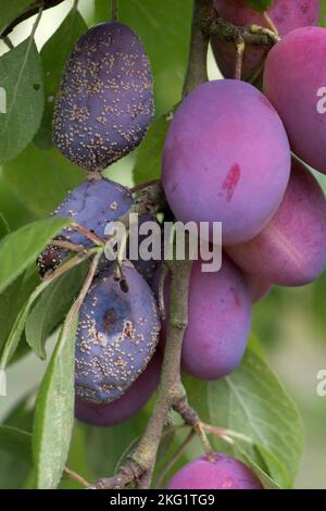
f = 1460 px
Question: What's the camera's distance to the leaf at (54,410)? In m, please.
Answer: 0.432 m.

